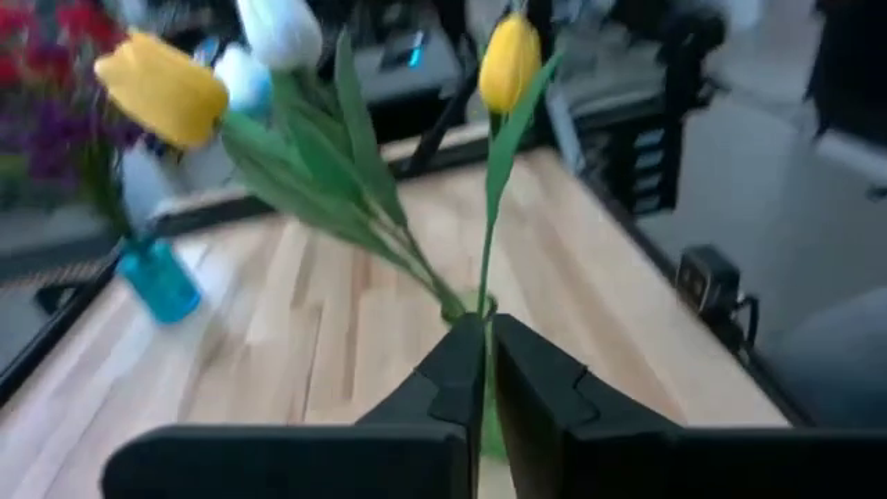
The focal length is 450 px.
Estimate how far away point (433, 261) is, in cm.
55.6
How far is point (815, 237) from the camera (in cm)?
176.7
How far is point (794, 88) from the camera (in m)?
2.92
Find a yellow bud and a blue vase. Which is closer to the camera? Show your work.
Yellow bud: at (513, 57), depth ~ 23.4 cm
Blue vase: at (148, 265), depth ~ 53.6 cm
Depths: 23.4 < 53.6
Answer: yellow bud
